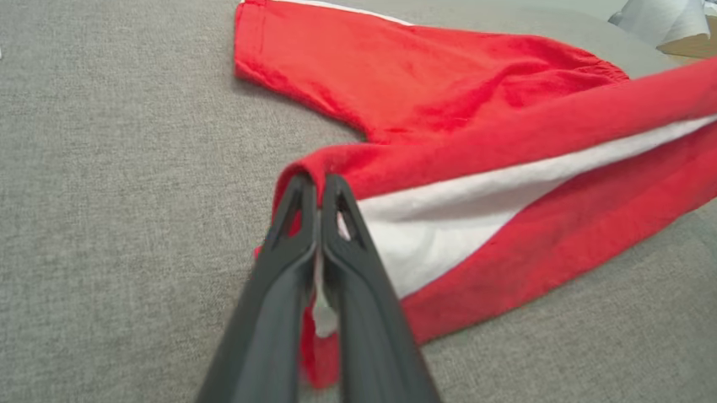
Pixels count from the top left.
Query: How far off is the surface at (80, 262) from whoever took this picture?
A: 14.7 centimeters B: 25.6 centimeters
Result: A
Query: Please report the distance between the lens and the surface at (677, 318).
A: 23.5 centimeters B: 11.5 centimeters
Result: A
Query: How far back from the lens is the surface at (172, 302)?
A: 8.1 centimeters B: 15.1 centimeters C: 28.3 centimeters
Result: B
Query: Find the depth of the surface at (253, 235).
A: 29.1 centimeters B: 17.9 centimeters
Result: B
